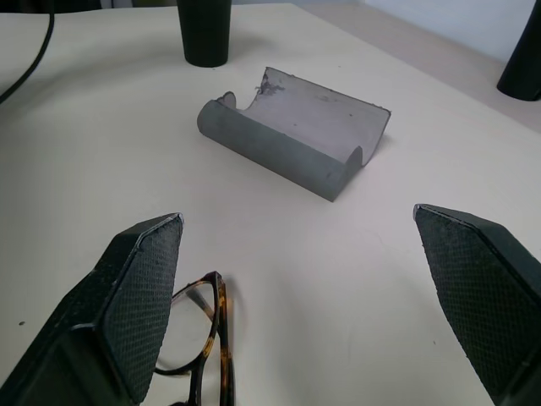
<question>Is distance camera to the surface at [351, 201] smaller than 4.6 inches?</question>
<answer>No.</answer>
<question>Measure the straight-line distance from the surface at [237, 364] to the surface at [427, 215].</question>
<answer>Roughly 5.0 inches.</answer>
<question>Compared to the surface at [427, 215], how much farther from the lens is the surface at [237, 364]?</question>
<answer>Roughly 3.0 inches.</answer>
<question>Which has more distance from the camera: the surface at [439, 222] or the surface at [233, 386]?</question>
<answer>The surface at [233, 386].</answer>
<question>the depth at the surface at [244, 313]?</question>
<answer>Roughly 7.7 inches.</answer>
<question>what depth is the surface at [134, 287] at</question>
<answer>Roughly 2.7 inches.</answer>
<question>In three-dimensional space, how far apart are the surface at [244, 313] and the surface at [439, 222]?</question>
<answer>Roughly 5.3 inches.</answer>
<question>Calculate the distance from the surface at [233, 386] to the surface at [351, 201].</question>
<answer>Roughly 6.6 inches.</answer>
